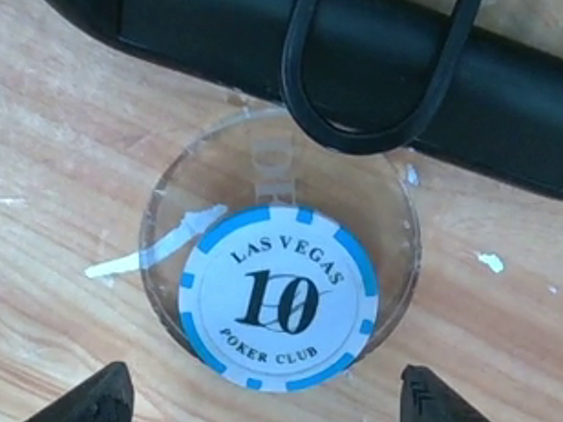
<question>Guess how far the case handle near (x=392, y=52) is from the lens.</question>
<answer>135 millimetres.</answer>
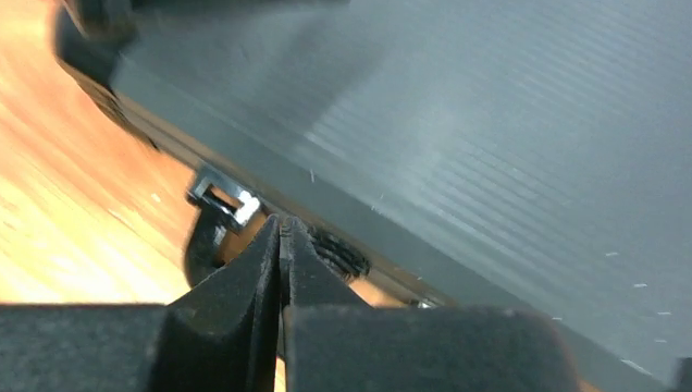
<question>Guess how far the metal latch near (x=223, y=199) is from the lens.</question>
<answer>227 millimetres.</answer>
